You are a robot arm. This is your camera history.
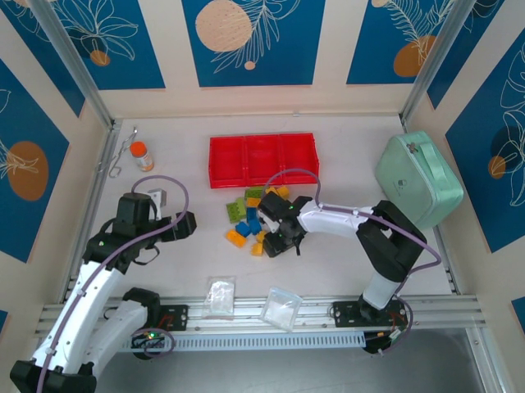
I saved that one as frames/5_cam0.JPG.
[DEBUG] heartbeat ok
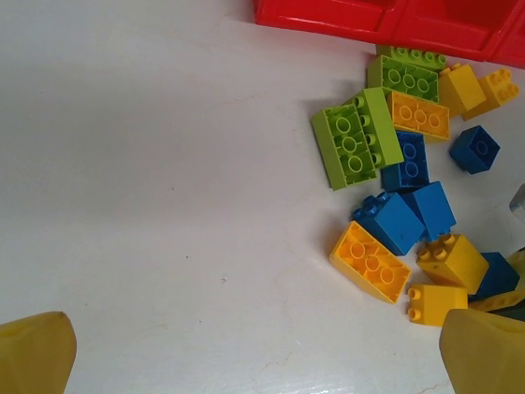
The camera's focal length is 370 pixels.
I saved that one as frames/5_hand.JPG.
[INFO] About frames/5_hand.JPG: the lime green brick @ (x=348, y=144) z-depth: 11.6 inches
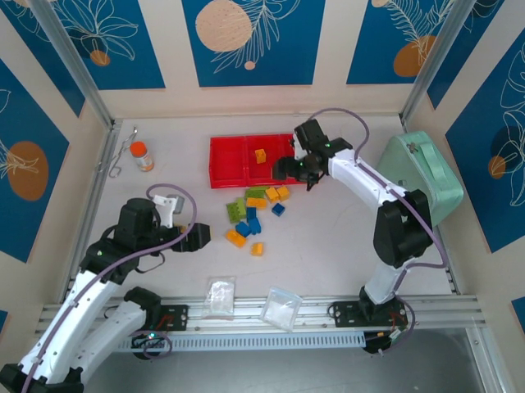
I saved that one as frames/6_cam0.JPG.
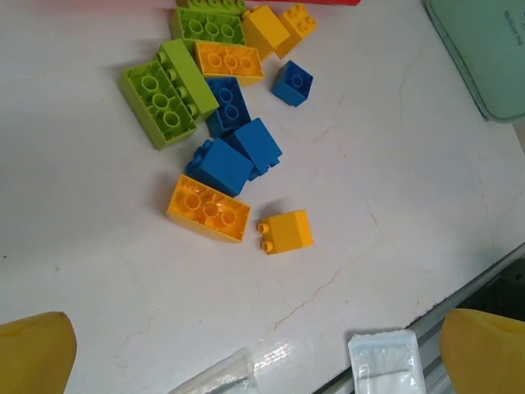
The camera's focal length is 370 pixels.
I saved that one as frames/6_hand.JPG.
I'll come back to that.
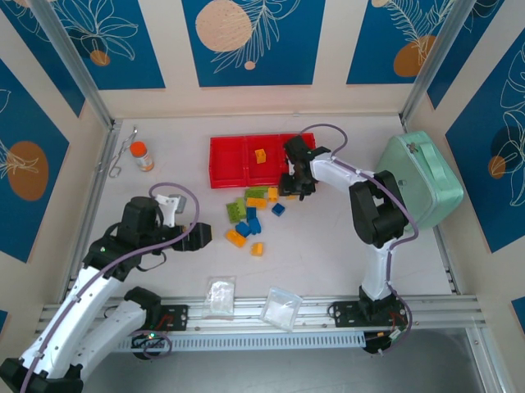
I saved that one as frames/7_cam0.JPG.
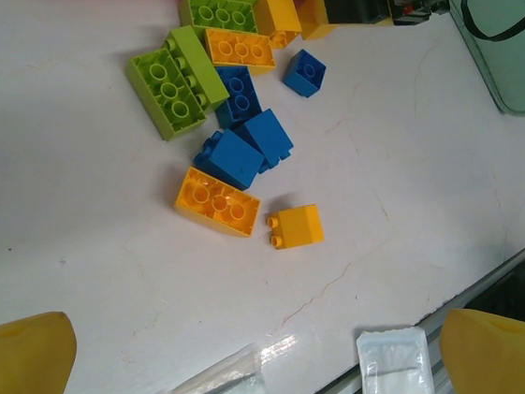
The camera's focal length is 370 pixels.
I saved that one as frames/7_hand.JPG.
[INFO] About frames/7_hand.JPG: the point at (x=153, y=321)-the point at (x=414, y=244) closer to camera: the point at (x=153, y=321)
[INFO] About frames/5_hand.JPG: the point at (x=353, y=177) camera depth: 11.6 inches
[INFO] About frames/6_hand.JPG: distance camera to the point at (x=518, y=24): 20.3 inches
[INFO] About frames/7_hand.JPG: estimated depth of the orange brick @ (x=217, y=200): 10.9 inches
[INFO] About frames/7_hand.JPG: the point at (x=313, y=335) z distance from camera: 12.6 inches
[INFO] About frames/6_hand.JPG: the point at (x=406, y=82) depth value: 20.0 inches
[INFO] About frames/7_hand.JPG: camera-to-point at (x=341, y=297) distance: 13.6 inches
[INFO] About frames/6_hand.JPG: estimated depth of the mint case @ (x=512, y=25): 20.6 inches
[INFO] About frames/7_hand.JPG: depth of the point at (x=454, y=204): 18.5 inches
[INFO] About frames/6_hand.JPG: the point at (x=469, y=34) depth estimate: 22.1 inches
